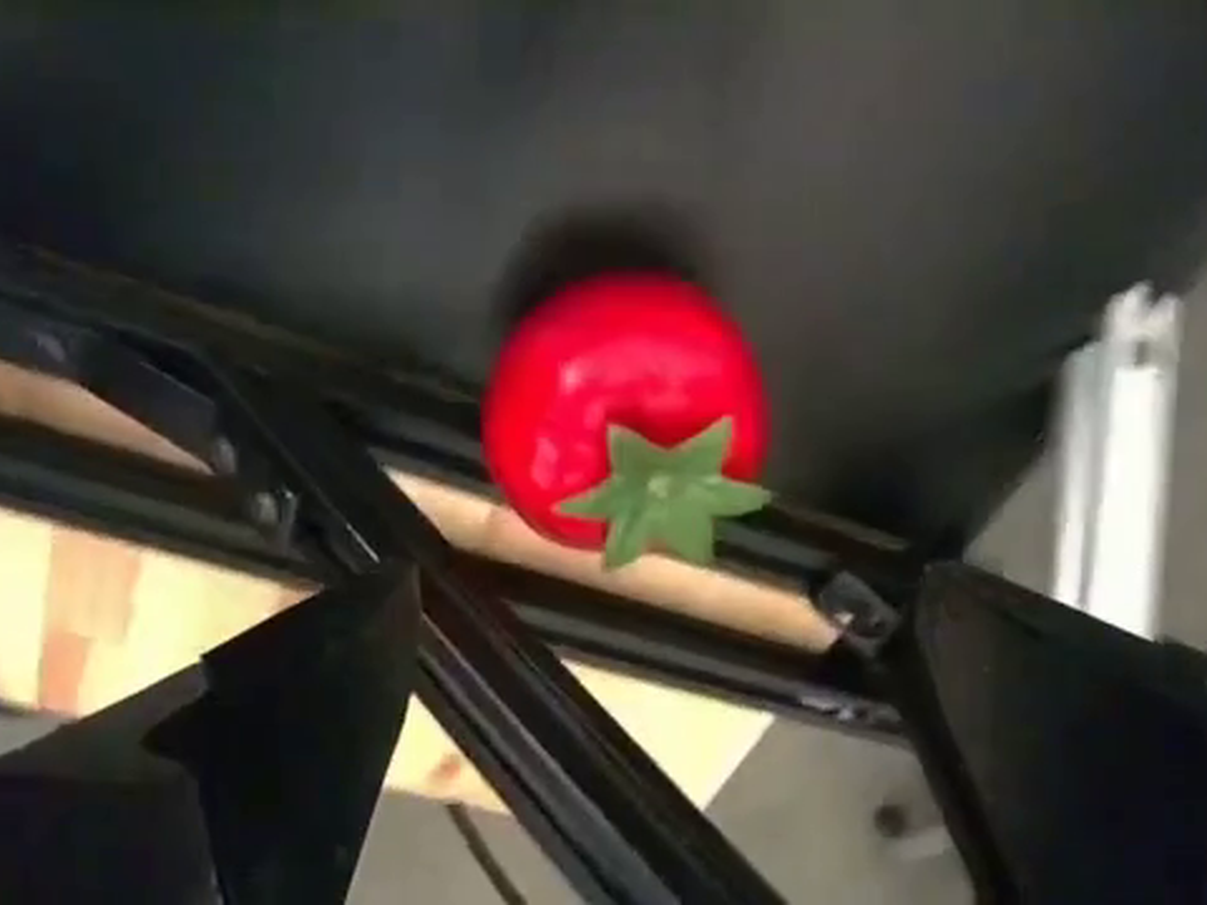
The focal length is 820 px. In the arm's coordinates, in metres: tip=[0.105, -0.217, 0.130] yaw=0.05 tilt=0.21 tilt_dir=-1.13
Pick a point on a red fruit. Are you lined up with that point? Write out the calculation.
Red fruit: pixel (627, 405)
Spot straight below the gripper: (620, 345)
Gap right in the image ≈ 0.000 m
Gap up in the image ≈ -0.013 m
Image right, in the arm's axes = (cos(yaw), sin(yaw)) = (cos(0.05), sin(0.05)) = (0.999, 0.050)
Image up, in the arm's axes = (-sin(yaw), cos(yaw)) = (-0.050, 0.999)
Move = gap right * image right + gap up * image up = 0.000 * (0.999, 0.050) + (-0.013) * (-0.050, 0.999) = (0.001, -0.013) m
New position = tip + move = (0.105, -0.217) + (0.001, -0.013) = (0.106, -0.230) m
Length of the move = sqrt(0.001^2 + (-0.013)^2) = 0.013 m
Lined up (within 0.02 m)? 0.013 < 0.02, so yes
